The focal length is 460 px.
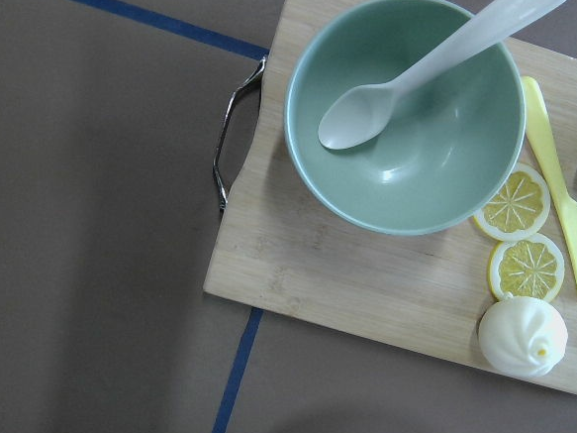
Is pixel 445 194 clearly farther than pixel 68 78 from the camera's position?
No

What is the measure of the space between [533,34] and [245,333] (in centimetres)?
30.8

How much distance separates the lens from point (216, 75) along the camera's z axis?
0.33 metres

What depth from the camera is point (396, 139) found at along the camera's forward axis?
0.31 metres

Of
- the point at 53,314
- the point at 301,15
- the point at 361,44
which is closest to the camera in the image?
the point at 361,44

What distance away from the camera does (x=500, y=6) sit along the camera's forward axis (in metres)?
0.24

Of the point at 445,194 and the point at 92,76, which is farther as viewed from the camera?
the point at 92,76

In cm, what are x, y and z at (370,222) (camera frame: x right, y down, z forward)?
(4.7, 0.3, 26.3)

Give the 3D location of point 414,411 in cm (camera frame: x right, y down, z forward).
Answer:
(9.6, 14.9, 35.1)

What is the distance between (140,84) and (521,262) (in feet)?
1.01

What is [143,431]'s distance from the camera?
0.35 m

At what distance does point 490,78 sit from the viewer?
26.9cm

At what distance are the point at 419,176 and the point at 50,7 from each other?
11.21 inches

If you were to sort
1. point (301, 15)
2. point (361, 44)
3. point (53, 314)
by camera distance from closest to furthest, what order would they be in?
point (361, 44) → point (301, 15) → point (53, 314)

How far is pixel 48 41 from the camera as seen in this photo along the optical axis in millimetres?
326

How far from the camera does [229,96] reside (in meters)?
0.33

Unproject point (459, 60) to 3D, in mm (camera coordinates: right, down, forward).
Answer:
(97, -88, 257)

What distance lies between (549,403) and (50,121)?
0.43 m

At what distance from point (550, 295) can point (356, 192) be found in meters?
0.17

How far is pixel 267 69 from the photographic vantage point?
319 mm

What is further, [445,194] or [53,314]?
[53,314]

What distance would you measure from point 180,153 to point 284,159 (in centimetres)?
7.6

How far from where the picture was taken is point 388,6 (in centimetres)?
25.6
